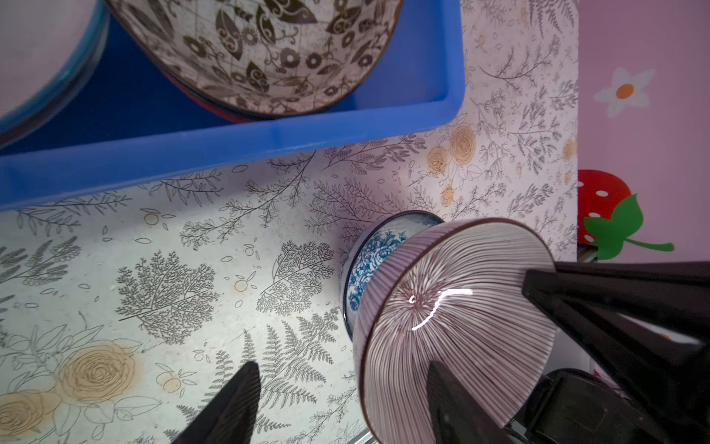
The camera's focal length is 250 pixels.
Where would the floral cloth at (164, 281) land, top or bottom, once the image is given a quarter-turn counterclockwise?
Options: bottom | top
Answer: bottom
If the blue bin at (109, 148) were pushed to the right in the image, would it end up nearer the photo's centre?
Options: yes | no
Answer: yes
